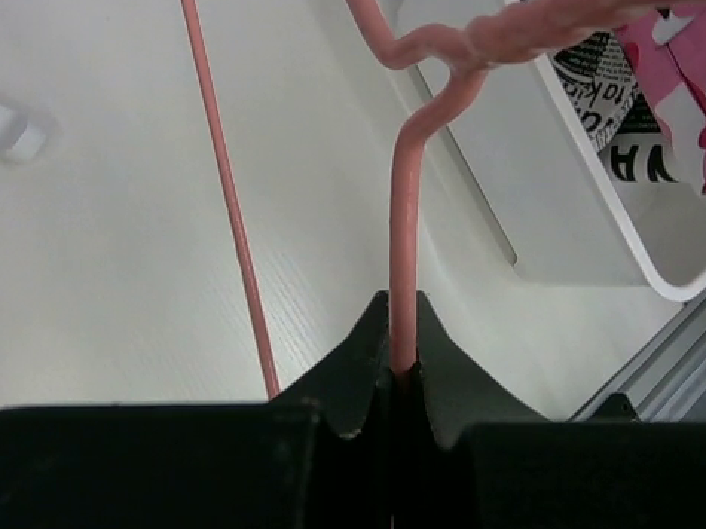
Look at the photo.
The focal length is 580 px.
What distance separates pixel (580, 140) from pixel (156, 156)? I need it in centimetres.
30.7
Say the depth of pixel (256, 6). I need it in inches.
19.1
